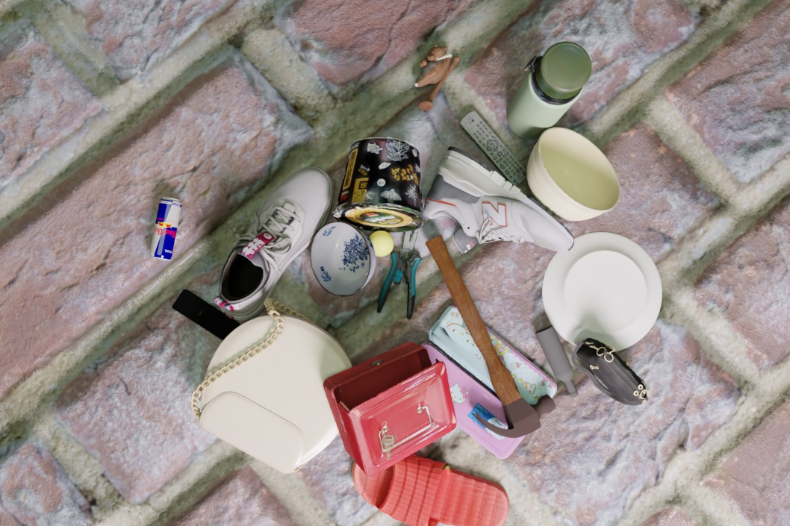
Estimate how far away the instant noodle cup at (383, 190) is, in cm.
101.2
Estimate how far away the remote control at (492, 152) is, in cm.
107.2
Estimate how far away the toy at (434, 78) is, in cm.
106.3
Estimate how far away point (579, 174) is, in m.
0.991
